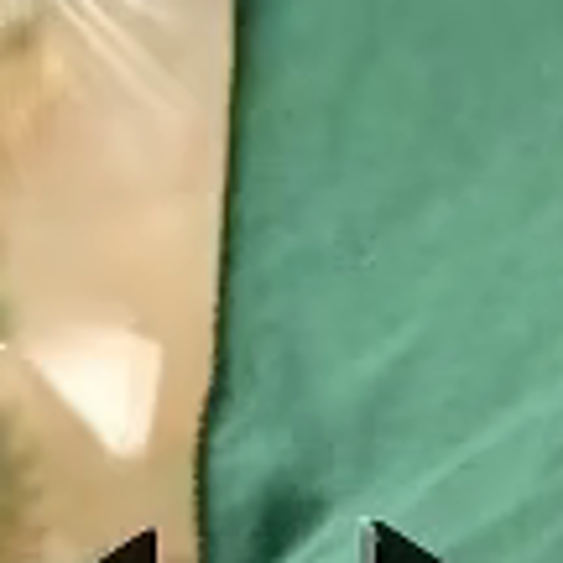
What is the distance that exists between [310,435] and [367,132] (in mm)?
56

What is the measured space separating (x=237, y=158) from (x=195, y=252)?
0.013 meters

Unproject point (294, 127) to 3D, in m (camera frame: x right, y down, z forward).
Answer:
(0.001, -0.017, 0.139)

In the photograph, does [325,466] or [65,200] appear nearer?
[65,200]

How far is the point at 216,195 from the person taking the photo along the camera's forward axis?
139mm

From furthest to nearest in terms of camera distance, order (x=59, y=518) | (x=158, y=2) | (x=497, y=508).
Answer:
(x=497, y=508) → (x=59, y=518) → (x=158, y=2)

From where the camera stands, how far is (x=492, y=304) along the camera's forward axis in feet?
0.635

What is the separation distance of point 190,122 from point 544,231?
7.6 centimetres

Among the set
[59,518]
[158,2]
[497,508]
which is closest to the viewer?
[158,2]

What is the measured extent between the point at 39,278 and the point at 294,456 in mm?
68

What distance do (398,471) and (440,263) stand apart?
5.0cm

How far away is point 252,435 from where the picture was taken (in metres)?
0.177

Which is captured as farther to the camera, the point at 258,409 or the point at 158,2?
the point at 258,409

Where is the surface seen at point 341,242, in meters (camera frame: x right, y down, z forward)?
(0.008, -0.005, 0.159)

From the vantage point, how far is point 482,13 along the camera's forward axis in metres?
0.146

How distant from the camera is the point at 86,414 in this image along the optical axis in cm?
15.1

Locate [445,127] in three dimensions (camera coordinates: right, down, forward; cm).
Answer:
(2.0, -1.9, 15.6)

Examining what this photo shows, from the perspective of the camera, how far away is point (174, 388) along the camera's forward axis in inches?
6.23

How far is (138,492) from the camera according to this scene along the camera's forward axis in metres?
0.169

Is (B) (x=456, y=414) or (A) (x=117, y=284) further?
(B) (x=456, y=414)

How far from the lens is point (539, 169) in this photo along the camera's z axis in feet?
0.575

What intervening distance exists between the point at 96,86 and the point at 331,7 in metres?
0.027

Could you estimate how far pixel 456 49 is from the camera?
147 millimetres
